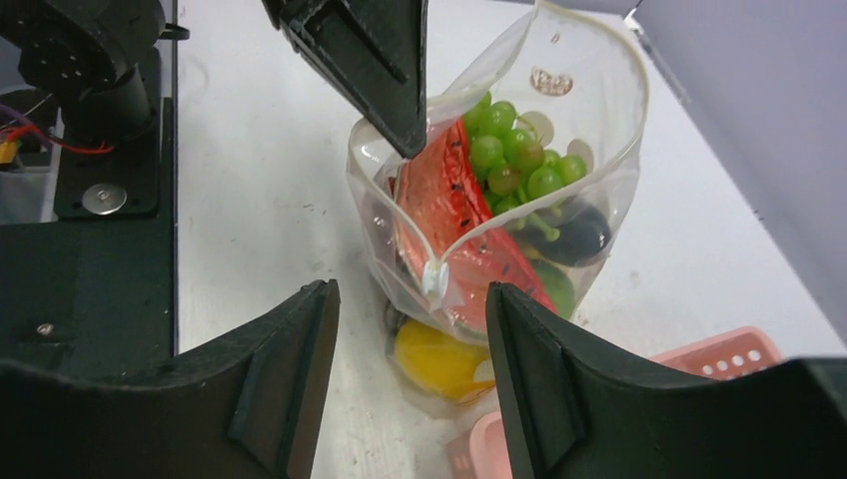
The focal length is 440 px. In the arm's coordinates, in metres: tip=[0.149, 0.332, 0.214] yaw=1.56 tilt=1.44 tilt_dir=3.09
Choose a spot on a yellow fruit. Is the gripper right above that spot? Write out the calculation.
Yellow fruit: at (439, 361)
Going straight down, the gripper lands at: (340, 410)
Gap right in the picture ~ 0.061 m
Gap up in the picture ~ 0.025 m
Picture right, in the arm's axes = (cos(yaw), sin(yaw)) = (cos(1.56), sin(1.56)) = (0.011, 1.000)
Picture up, in the arm's axes = (-sin(yaw), cos(yaw)) = (-1.000, 0.011)
Move = gap right * picture right + gap up * picture up = 0.061 * (0.011, 1.000) + 0.025 * (-1.000, 0.011) = (-0.024, 0.061) m
New position = tip + move = (0.149, 0.332) + (-0.024, 0.061) = (0.125, 0.393) m
Length of the move = sqrt((-0.024)**2 + 0.061**2) = 0.066 m
Lined up (within 0.02 m)? 0.066 >= 0.02, so no
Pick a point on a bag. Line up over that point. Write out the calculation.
Bag: at (480, 209)
Going straight down, the gripper lands at: (340, 410)
Gap right in the picture ~ 0.053 m
Gap up in the picture ~ 0.082 m
Picture right, in the arm's axes = (cos(yaw), sin(yaw)) = (cos(1.56), sin(1.56)) = (0.011, 1.000)
Picture up, in the arm's axes = (-sin(yaw), cos(yaw)) = (-1.000, 0.011)
Move = gap right * picture right + gap up * picture up = 0.053 * (0.011, 1.000) + 0.082 * (-1.000, 0.011) = (-0.081, 0.054) m
New position = tip + move = (0.149, 0.332) + (-0.081, 0.054) = (0.068, 0.386) m
Length of the move = sqrt((-0.081)**2 + 0.054**2) = 0.097 m
Lined up before the move (within 0.02 m)? 0.097 >= 0.02, so no
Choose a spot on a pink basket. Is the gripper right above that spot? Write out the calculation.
Pink basket: at (736, 353)
Going straight down, the gripper lands at: (340, 410)
Gap right in the picture ~ 0.334 m
Gap up in the picture ~ 0.051 m
Picture right, in the arm's axes = (cos(yaw), sin(yaw)) = (cos(1.56), sin(1.56)) = (0.011, 1.000)
Picture up, in the arm's axes = (-sin(yaw), cos(yaw)) = (-1.000, 0.011)
Move = gap right * picture right + gap up * picture up = 0.334 * (0.011, 1.000) + 0.051 * (-1.000, 0.011) = (-0.047, 0.335) m
New position = tip + move = (0.149, 0.332) + (-0.047, 0.335) = (0.102, 0.667) m
Length of the move = sqrt((-0.047)**2 + 0.335**2) = 0.338 m
Lined up (within 0.02 m)? 0.338 >= 0.02, so no
